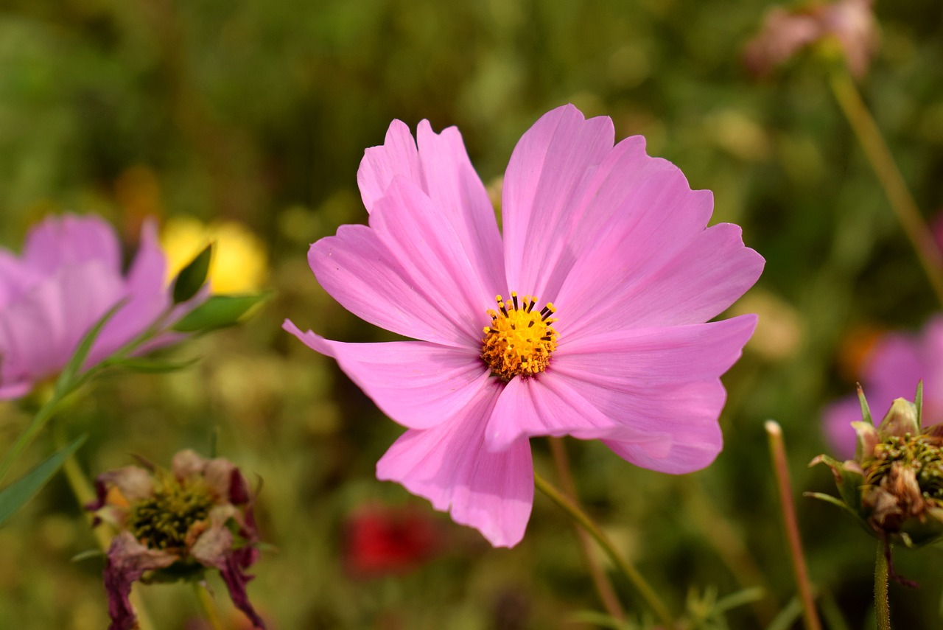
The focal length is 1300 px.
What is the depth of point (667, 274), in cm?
19.2
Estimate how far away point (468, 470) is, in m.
0.180
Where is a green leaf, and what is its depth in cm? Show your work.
Position in the image: (218, 312)
Edges: (174, 329), (268, 294)
Size in pixels = √((268 − 174)² + (329 − 294)²) = 100 px
Real size ≈ 1.5 cm
Distance from the camera = focal length × real size / size in pixels = 1300 × 1.5 / 100 = 19.5 cm
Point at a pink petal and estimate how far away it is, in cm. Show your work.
Position in the image: (657, 281)
Edges: (555, 303), (761, 256)
Size in pixels = √((761 − 555)² + (303 − 256)²) = 211 px
Real size ≈ 3.1 cm
Distance from the camera = focal length × real size / size in pixels = 1300 × 3.1 / 211 = 19.1 cm
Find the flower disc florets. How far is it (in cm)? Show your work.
Position in the image: (519, 337)
Edges: (504, 380), (533, 296)
Size in pixels = √((533 − 504)² + (380 − 296)²) = 89 px
Real size ≈ 1.4 cm
Distance from the camera = focal length × real size / size in pixels = 1300 × 1.4 / 89 = 20.4 cm
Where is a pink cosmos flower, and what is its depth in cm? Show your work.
Position in the image: (552, 320)
Edges: (288, 320), (755, 317)
Size in pixels = √((755 − 288)² + (320 − 317)²) = 467 px
Real size ≈ 7.0 cm
Distance from the camera = focal length × real size / size in pixels = 1300 × 7.0 / 467 = 19.5 cm
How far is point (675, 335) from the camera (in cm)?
18.8
